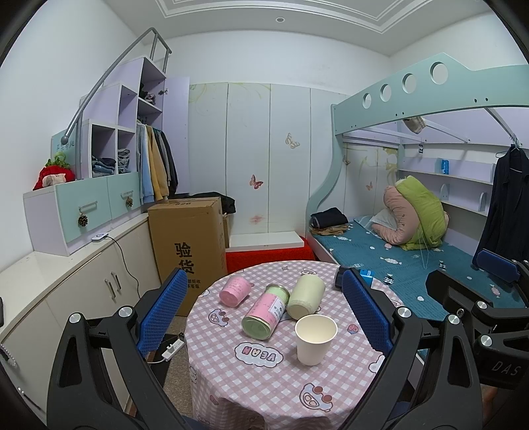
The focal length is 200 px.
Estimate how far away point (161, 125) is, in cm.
156.7
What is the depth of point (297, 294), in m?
0.44
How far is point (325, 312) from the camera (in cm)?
45.6
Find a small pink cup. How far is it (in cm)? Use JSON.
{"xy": [235, 291], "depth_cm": 48.7}
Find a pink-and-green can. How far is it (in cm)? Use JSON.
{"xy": [264, 313], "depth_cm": 38.4}
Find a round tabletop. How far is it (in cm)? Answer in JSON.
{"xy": [258, 380], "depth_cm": 27.2}
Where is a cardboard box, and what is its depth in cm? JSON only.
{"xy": [188, 245], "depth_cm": 120.0}
